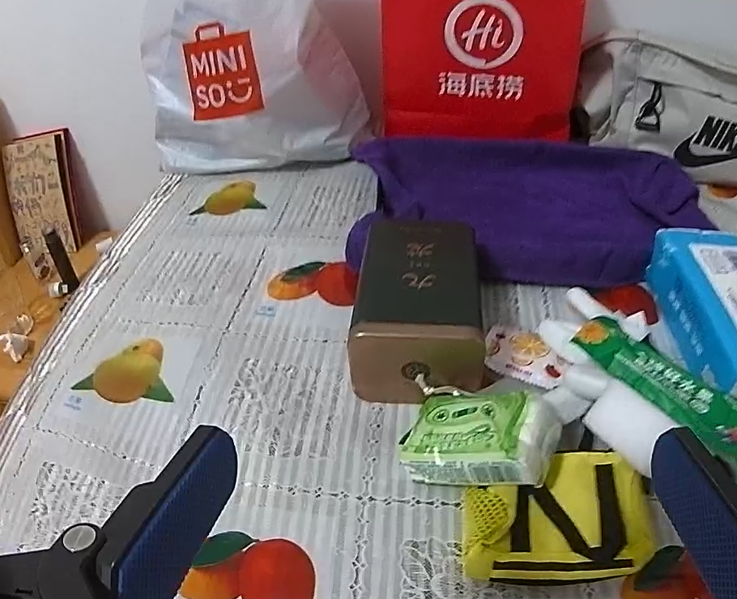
1. How far would I have to move to get from the white cloth at pixel (619, 417) to the point at (240, 189) in a straight line?
(A) 44.8 cm (B) 20.5 cm (C) 4.3 cm (D) 9.4 cm
(A) 44.8 cm
2. Find the distance between the white cloth at pixel (619, 417) and the camera.
(A) 22.0 cm (B) 38.1 cm
(A) 22.0 cm
3. For the point at (141, 518) and the purple towel at pixel (534, 204), whose distance to the camera is larger?
(A) the purple towel at pixel (534, 204) (B) the point at (141, 518)
(A) the purple towel at pixel (534, 204)
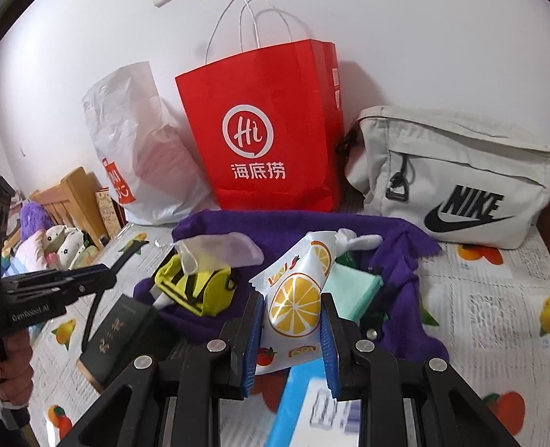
4. How far would I have to move to get from the point at (314, 442) to the lemon-print snack sachet at pixel (297, 297) in a straight line?
(A) 28.9 cm (B) 7.0 cm (C) 18.0 cm (D) 11.2 cm
(D) 11.2 cm
5. Find the distance between the lemon-print snack sachet at pixel (297, 297) and the camera.
(A) 6.7 cm (B) 10.6 cm
(B) 10.6 cm
6. For the point at (315, 268) and the point at (142, 62), whose distance to the camera is larger?
(A) the point at (142, 62) (B) the point at (315, 268)
(A) the point at (142, 62)
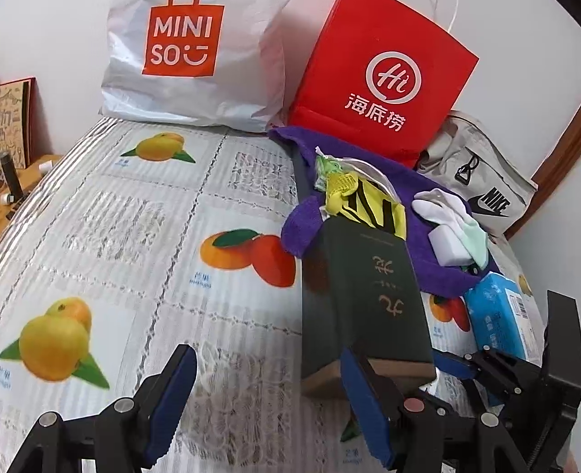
7. How far would I have to move to get from the grey Nike bag at pixel (481, 181) to the white MINISO bag at pixel (192, 45) in a straight line?
(A) 29.5 cm (B) 51.4 cm (C) 89.7 cm
(B) 51.4 cm
8. Find the distance between the fruit-print tablecloth at pixel (115, 258) and the camera.
(A) 3.9 cm (B) 18.3 cm (C) 11.0 cm (D) 6.6 cm
(B) 18.3 cm
9. For the white MINISO bag at pixel (192, 45) and the grey Nike bag at pixel (481, 181), whose distance to the camera is larger?
(A) the white MINISO bag (B) the grey Nike bag
(B) the grey Nike bag
